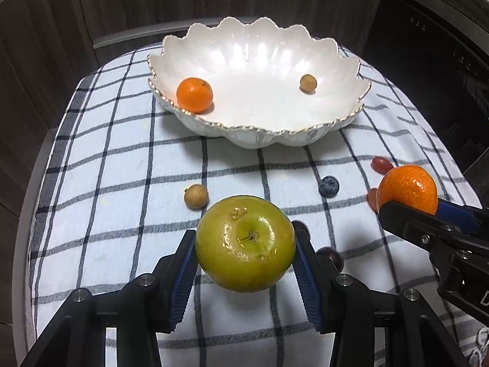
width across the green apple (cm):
4.5
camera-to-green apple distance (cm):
9.3
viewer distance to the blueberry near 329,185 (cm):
22.8
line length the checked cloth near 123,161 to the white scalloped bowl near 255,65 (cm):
25.6
